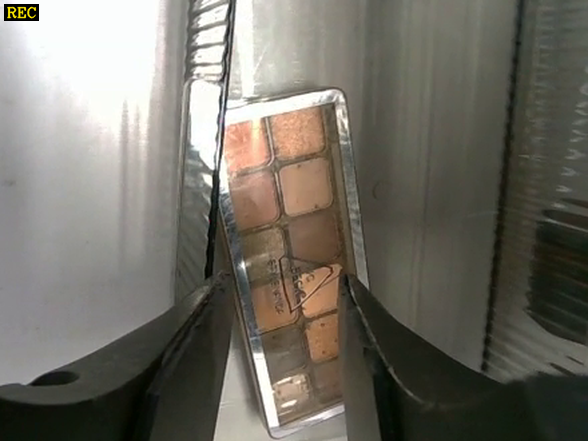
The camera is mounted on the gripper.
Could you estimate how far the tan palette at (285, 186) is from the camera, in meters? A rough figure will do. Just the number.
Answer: 0.18
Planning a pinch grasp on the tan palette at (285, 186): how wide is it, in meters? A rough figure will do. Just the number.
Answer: 0.05
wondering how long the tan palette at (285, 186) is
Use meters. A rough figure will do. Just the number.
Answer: 0.12
